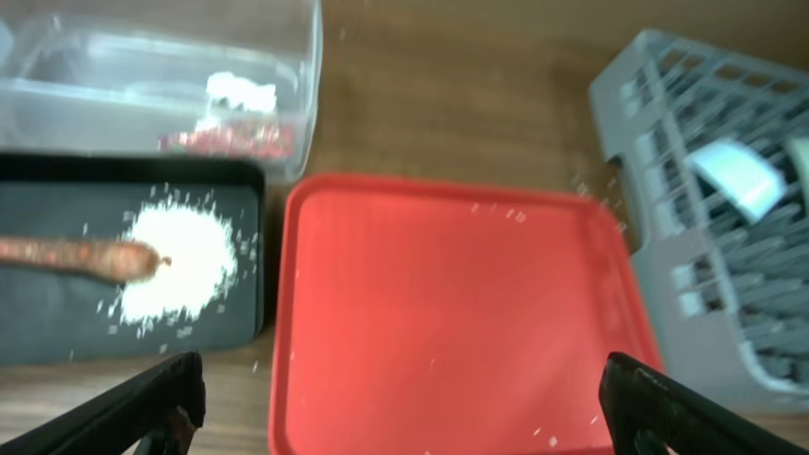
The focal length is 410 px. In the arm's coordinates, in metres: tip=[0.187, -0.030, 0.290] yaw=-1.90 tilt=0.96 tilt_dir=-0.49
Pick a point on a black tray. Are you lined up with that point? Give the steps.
Black tray: pixel (63, 191)
Spot straight below the gripper: (321, 426)
Offset right in the picture ≈ -0.264 m
Offset up in the picture ≈ 0.195 m
Picture right, in the arm's axes = (cos(yaw), sin(yaw)) = (cos(-1.90), sin(-1.90)) = (-0.323, -0.946)
Picture up, in the arm's axes = (-sin(yaw), cos(yaw)) = (0.946, -0.323)
Move = offset right * picture right + offset up * picture up = -0.264 * (-0.323, -0.946) + 0.195 * (0.946, -0.323) = (0.270, 0.187) m
New position = tip + move = (0.187, -0.030) + (0.270, 0.187) = (0.457, 0.157) m
Distance to move = sqrt(0.270^2 + 0.187^2) = 0.328 m
Lined up (within 0.02 m)? 0.328 >= 0.02, so no
